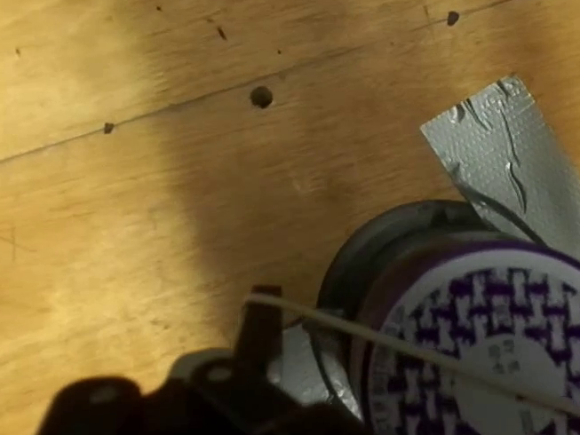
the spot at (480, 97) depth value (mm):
274
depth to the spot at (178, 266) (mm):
288
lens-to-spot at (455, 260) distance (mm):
146
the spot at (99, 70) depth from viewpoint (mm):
293
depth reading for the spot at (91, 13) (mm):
294
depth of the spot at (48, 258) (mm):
294
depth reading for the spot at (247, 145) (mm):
285
